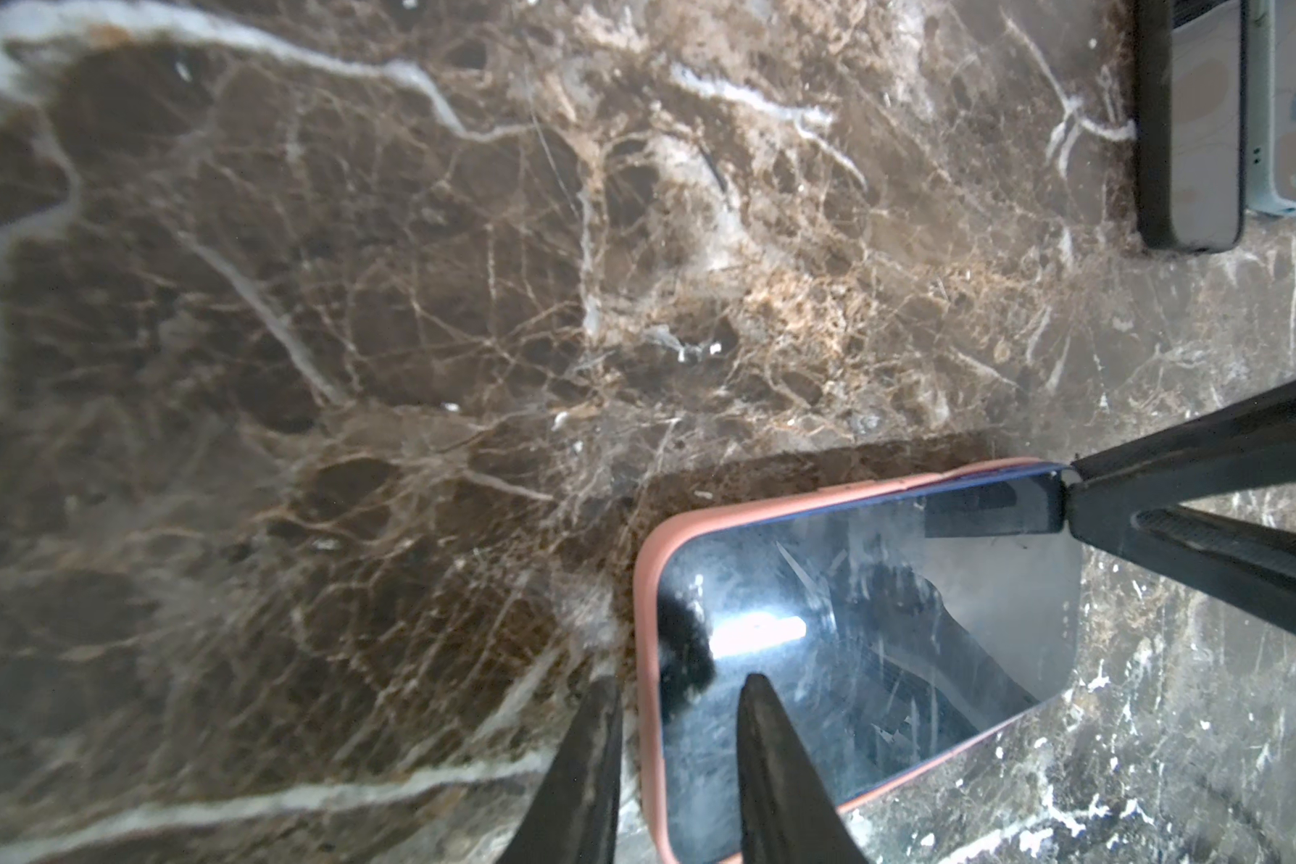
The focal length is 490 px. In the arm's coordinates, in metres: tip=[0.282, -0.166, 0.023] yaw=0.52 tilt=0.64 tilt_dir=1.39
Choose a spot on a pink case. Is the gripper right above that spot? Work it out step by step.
Pink case: at (646, 597)
Where the gripper would land: (663, 698)
Offset right in the picture: about -0.004 m
Offset up in the picture: about 0.019 m
Picture right, in the arm's axes = (cos(yaw), sin(yaw)) = (cos(0.52), sin(0.52)) = (0.868, 0.497)
Picture up, in the arm's axes = (-sin(yaw), cos(yaw)) = (-0.497, 0.868)
Move = offset right * picture right + offset up * picture up = -0.004 * (0.868, 0.497) + 0.019 * (-0.497, 0.868) = (-0.013, 0.015) m
Target = tip + move = (0.282, -0.166) + (-0.013, 0.015) = (0.269, -0.151) m
Length of the move = sqrt((-0.013)^2 + 0.015^2) = 0.01985 m
Lined up (within 0.02 m)? 0.01985 < 0.02, so yes
